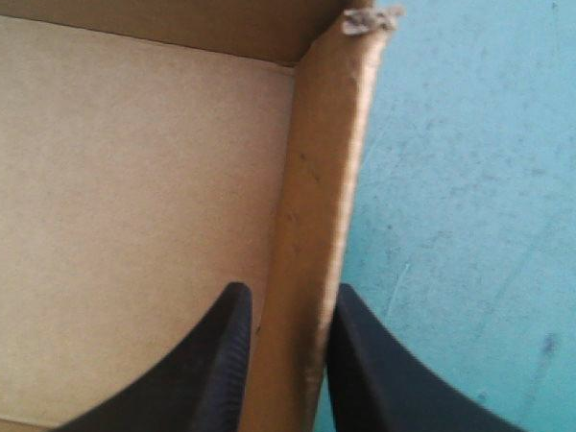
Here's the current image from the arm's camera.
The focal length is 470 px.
In this picture, how far from the camera is point column 434, row 71 in centimeters?
About 20.0 cm
Let me know the depth of point column 569, row 140. Use centimeters.
About 20.4 cm
For this image, determine the depth of point column 121, row 159. Use centimeters.
About 20.3 cm
What's the depth of point column 537, row 146 in this frame in centimeters?
About 20.5 cm
Could you tell me how far apart point column 537, row 146 and point column 121, row 159 really are in centimeters?
About 17.8 cm
how far away is point column 510, row 190 from the camera in this shot
Use centimeters.
About 20.7 cm
Could you estimate how far point column 169, row 169 is from the camera in centimeters?
About 20.4 cm
Is the gap between the camera and point column 525, row 405 smaller than 10 cm?
Nope
